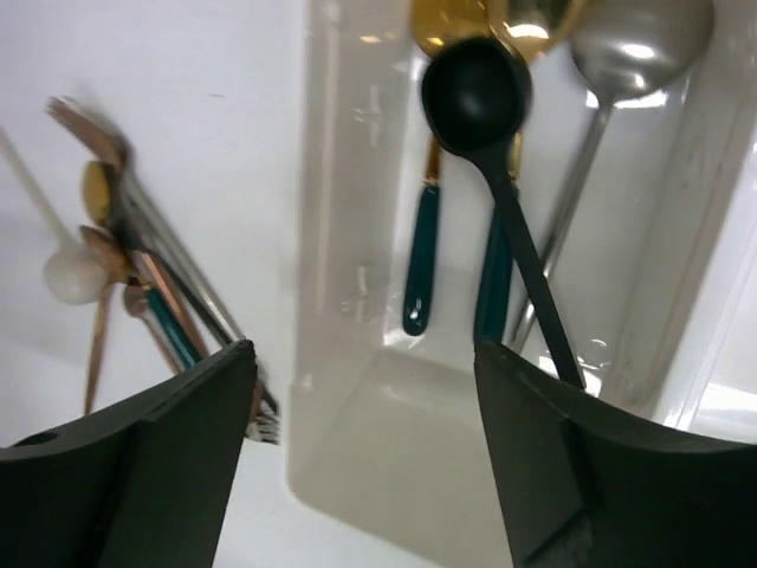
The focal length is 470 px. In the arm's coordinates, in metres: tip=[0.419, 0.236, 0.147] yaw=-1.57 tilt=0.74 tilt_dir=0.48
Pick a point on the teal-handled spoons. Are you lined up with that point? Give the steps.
Teal-handled spoons: pixel (416, 271)
Going straight down, the gripper lands at: (454, 277)
Error right in the image ≈ -0.018 m
Error up in the image ≈ 0.004 m
Image right, in the arm's axes = (cos(yaw), sin(yaw)) = (cos(-1.57), sin(-1.57)) = (0.001, -1.000)
Image up, in the arm's axes = (-sin(yaw), cos(yaw)) = (1.000, 0.001)
Move = error right × image right + error up × image up = -0.018 × (0.001, -1.000) + 0.004 × (1.000, 0.001) = (0.004, 0.018) m
Target = tip + move = (0.419, 0.236) + (0.004, 0.018) = (0.423, 0.254) m
Length of the move = √(0.004² + 0.018²) = 0.018 m
Lined up (within 0.02 m)? 0.018 < 0.02, so yes
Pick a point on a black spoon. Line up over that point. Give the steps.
Black spoon: pixel (477, 95)
Going straight down, the gripper lands at: (454, 277)
Error right in the image ≈ 0.018 m
Error up in the image ≈ 0.085 m
Image right, in the arm's axes = (cos(yaw), sin(yaw)) = (cos(-1.57), sin(-1.57)) = (0.001, -1.000)
Image up, in the arm's axes = (-sin(yaw), cos(yaw)) = (1.000, 0.001)
Move = error right × image right + error up × image up = 0.018 × (0.001, -1.000) + 0.085 × (1.000, 0.001) = (0.085, -0.018) m
Target = tip + move = (0.419, 0.236) + (0.085, -0.018) = (0.504, 0.218) m
Length of the move = √(0.085² + (-0.018)²) = 0.087 m
Lined up before moving (within 0.02 m)? 0.087 ≥ 0.02, so no
